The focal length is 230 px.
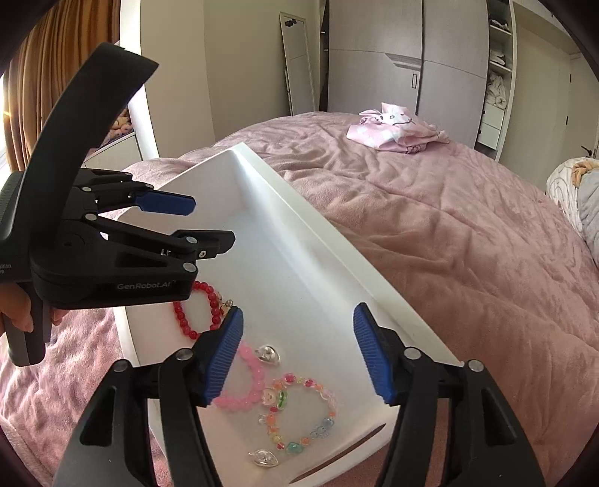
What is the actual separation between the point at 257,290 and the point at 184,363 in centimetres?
18.2

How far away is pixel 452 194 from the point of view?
1.526 ft

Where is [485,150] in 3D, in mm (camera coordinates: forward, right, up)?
(1463, 1719, 910)

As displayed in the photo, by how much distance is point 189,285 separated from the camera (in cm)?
10.1

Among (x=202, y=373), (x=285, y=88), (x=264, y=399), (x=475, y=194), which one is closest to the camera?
(x=202, y=373)

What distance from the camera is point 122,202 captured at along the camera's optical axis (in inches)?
5.06

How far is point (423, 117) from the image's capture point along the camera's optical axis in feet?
5.27

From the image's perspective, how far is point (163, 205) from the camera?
165mm

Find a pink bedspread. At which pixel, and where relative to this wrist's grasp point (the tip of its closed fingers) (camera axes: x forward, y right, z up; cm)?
[467, 239], offset (17.8, 27.8, 5.1)

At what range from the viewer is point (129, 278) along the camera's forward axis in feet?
0.24

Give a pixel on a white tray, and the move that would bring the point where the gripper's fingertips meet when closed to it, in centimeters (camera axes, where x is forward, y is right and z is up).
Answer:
(299,232), offset (5.4, -0.1, 4.9)

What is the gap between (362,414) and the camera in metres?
0.16

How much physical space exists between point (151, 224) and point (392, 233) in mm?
321

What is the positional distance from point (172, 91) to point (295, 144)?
0.83 meters

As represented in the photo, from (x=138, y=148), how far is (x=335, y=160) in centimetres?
128.5

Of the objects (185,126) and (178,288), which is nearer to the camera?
(178,288)

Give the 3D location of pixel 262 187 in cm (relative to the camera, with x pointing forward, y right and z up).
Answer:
(20.5, -3.4, 5.7)

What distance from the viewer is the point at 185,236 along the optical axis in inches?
4.91

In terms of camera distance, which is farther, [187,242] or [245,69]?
[245,69]
